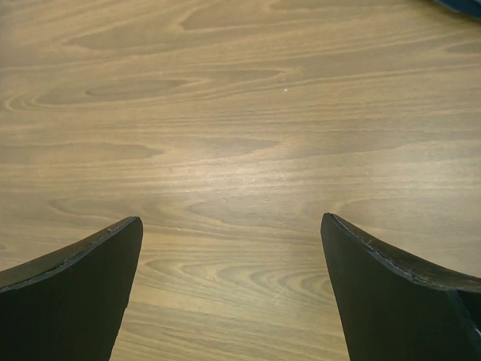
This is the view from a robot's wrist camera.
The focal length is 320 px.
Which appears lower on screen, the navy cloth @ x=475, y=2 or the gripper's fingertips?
the gripper's fingertips
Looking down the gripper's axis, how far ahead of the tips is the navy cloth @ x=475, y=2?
about 7.6 inches
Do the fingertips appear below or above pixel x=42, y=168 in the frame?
below
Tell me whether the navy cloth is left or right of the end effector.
right
